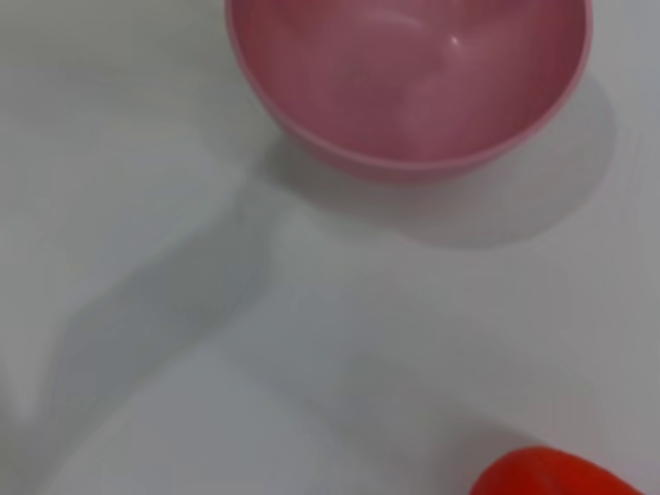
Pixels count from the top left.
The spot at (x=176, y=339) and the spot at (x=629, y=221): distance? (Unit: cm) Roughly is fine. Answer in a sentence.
Taking depth into account, the spot at (x=176, y=339) and the spot at (x=629, y=221) are 23 cm apart.
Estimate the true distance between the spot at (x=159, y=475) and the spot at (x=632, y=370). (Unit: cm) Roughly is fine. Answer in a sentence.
The direct distance between the spot at (x=159, y=475) and the spot at (x=632, y=370) works out to 21 cm.
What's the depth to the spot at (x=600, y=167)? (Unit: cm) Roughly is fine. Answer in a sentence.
The image puts the spot at (x=600, y=167) at a depth of 33 cm.
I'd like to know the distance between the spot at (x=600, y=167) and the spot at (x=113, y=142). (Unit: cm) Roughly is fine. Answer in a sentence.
The Euclidean distance from the spot at (x=600, y=167) to the spot at (x=113, y=142) measures 30 cm.
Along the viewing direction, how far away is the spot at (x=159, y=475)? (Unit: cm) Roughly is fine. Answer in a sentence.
Seen from the camera, the spot at (x=159, y=475) lies at a depth of 27 cm.
